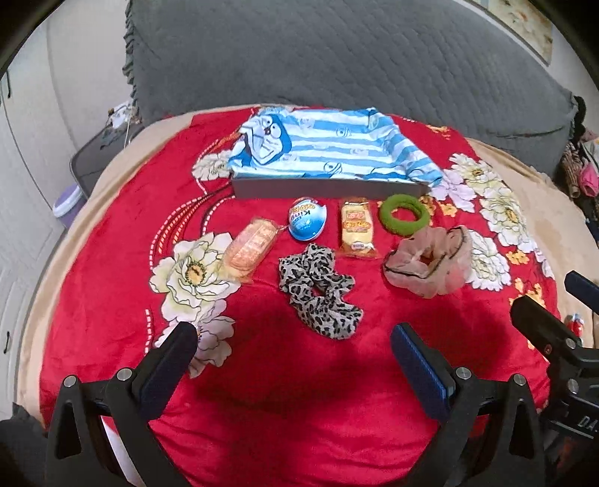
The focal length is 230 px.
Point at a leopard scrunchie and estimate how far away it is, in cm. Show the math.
Location: (318, 292)
Edge pixels: (295, 310), (350, 275)
Apparent size = √((350 - 295)² + (310 - 275)²) = 65 px
Real size ≈ 6.3 cm
Depth = focal length × real size / apparent size = 230 × 6.3 / 65 = 22.3 cm
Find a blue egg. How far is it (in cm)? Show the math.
Location: (307, 224)
Edge pixels: (288, 219), (326, 220)
Apparent size = √((326 - 288)² + (220 - 219)²) = 38 px
Real size ≈ 4.7 cm
Depth = focal length × real size / apparent size = 230 × 4.7 / 38 = 28.4 cm
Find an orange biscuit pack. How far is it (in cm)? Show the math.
Location: (249, 249)
Edge pixels: (233, 239), (262, 259)
Apparent size = √((262 - 233)² + (259 - 239)²) = 35 px
Real size ≈ 4.2 cm
Depth = focal length × real size / apparent size = 230 × 4.2 / 35 = 27.6 cm
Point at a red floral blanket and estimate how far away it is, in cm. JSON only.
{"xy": [337, 375], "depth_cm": 19.4}
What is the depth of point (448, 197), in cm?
33.1
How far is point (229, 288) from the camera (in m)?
0.259
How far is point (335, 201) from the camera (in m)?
0.343
